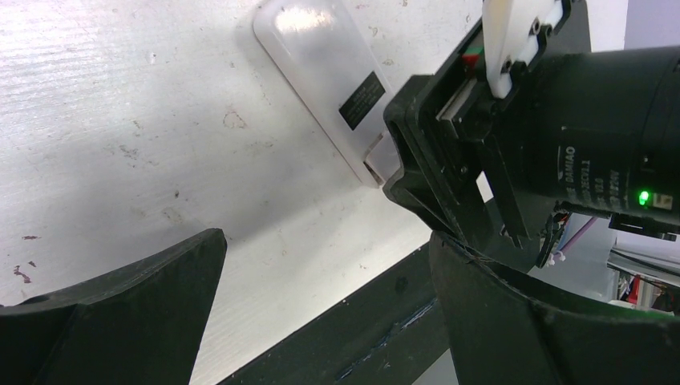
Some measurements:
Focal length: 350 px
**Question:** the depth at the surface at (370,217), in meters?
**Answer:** 0.263 meters

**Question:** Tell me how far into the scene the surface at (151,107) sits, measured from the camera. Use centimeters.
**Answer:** 16.3 centimeters

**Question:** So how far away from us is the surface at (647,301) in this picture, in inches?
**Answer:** 42.5 inches

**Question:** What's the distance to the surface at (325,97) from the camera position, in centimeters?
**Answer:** 20.1 centimeters

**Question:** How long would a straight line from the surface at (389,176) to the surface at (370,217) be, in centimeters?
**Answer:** 3.9 centimeters

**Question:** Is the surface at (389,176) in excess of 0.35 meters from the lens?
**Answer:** No

